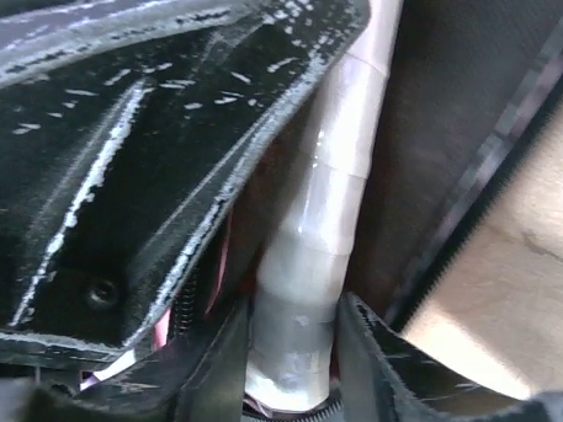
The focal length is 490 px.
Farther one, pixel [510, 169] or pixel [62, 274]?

pixel [510, 169]

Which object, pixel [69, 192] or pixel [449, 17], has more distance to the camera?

pixel [449, 17]

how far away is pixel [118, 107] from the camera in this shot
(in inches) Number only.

3.0

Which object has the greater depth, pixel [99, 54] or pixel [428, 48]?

pixel [428, 48]

